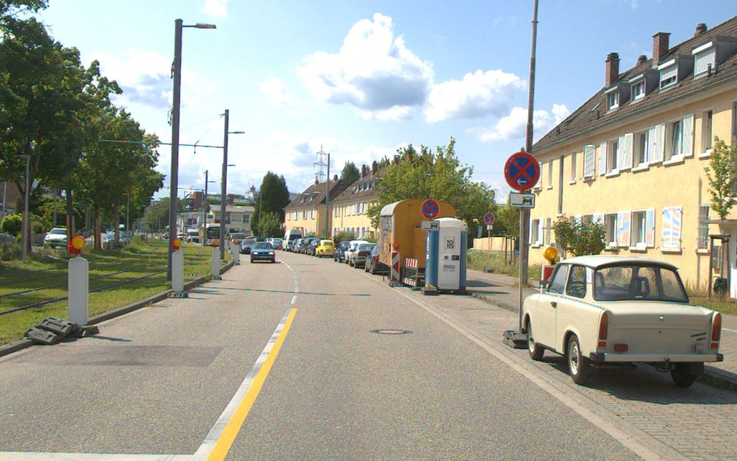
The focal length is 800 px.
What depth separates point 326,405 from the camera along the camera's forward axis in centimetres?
779

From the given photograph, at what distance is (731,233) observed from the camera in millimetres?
23885

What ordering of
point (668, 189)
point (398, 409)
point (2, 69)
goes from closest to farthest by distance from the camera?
point (398, 409)
point (668, 189)
point (2, 69)

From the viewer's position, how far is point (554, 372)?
9897 millimetres

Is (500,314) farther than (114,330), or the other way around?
(500,314)

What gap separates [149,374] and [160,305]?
10.1 metres

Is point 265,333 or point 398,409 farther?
point 265,333

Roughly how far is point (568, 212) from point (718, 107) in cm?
1385

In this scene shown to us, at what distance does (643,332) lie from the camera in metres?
8.40

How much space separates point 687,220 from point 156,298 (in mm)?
17201

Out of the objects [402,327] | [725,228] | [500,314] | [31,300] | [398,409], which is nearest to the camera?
[398,409]

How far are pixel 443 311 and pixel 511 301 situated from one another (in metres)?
3.08

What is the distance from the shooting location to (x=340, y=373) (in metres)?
9.58

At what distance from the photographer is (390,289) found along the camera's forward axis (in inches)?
1058

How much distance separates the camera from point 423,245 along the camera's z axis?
29.2 meters

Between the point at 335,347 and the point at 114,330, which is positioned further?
the point at 114,330

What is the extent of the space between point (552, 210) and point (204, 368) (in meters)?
32.8

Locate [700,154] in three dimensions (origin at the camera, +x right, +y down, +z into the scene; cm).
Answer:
(1070, -234, 2550)

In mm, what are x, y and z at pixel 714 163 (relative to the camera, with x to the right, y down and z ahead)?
(9114, -1693, 20833)

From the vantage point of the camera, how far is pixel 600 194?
33996 millimetres

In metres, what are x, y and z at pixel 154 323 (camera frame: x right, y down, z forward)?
(-4.01, 1.67, 15.06)

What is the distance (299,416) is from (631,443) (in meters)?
2.84

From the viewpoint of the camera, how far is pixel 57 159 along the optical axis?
42259 millimetres
